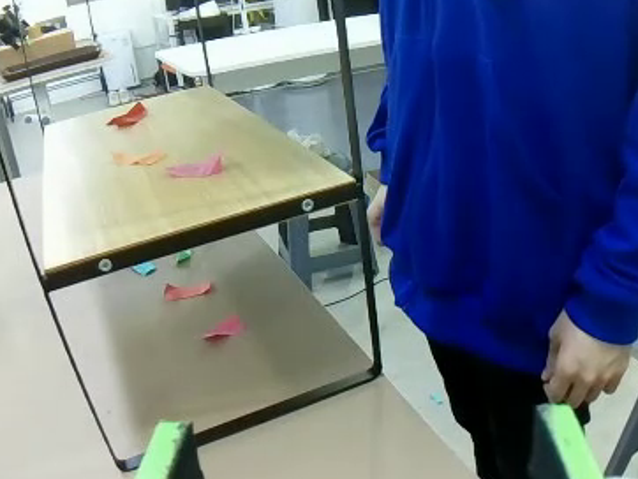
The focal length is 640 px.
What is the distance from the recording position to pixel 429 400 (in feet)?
5.472

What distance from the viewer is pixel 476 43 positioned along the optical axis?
493 mm

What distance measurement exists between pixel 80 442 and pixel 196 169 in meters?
0.227

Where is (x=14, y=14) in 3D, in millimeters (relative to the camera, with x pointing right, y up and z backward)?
(-1240, 911, -2259)

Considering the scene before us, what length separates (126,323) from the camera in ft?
1.935

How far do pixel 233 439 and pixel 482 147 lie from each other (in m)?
0.319

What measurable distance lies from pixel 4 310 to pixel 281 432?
0.380 metres

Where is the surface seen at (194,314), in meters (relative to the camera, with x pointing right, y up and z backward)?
(-0.118, -0.071, -0.591)

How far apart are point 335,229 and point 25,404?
2.069 m

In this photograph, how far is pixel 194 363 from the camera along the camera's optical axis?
520 mm

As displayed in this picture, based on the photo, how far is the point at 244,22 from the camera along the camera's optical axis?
548.5 centimetres

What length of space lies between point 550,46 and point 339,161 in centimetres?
193.4

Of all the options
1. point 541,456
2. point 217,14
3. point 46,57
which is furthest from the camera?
point 217,14

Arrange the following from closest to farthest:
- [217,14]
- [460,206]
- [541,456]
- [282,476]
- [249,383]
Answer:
[541,456] < [282,476] < [249,383] < [460,206] < [217,14]

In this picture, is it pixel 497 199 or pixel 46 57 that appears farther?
pixel 46 57

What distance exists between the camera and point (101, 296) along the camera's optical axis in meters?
0.640

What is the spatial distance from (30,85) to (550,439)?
2.322 metres

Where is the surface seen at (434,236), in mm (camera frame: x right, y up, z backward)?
(113, 3, -611)

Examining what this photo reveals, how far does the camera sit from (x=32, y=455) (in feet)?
1.421

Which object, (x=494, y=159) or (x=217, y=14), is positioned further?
(x=217, y=14)

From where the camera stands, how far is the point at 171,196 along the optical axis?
0.419 m

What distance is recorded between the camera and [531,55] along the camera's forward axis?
45.6 centimetres

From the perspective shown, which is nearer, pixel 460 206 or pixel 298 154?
pixel 298 154
